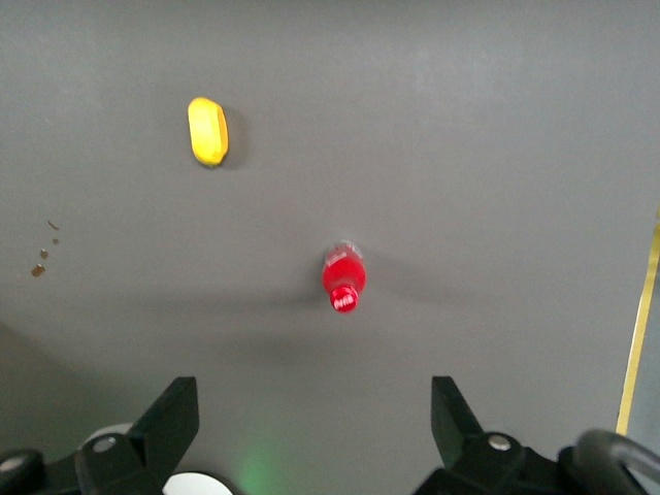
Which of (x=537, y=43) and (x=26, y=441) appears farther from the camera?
(x=26, y=441)

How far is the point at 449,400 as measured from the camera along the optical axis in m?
0.120

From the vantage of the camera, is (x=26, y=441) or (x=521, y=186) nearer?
(x=521, y=186)

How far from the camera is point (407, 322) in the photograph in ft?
1.936

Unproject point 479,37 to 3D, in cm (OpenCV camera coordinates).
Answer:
(18.8, -27.5, 51.4)

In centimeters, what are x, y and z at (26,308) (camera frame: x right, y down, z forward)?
(-46.0, 9.1, 58.6)

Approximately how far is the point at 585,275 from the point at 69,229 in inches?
29.48

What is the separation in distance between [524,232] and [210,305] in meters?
0.466

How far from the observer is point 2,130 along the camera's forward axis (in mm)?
537

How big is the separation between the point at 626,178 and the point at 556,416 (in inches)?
14.74

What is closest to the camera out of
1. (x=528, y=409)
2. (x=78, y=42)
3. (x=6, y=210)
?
(x=78, y=42)

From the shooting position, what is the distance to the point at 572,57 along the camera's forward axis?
51.9 cm

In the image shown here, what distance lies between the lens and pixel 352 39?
515mm

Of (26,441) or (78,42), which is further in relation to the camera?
(26,441)

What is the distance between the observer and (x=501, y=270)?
57.5 cm

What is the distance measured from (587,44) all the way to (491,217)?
253mm

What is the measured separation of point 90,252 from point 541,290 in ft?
2.166

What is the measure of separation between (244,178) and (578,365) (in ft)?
1.878

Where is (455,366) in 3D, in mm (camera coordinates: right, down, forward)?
(184, 181, 604)

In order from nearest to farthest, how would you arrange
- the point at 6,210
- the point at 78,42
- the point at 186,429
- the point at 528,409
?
the point at 186,429 < the point at 78,42 < the point at 6,210 < the point at 528,409

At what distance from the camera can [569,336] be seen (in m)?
0.596

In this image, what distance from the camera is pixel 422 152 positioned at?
0.543 metres

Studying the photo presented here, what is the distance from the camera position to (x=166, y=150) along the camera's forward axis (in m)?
0.541
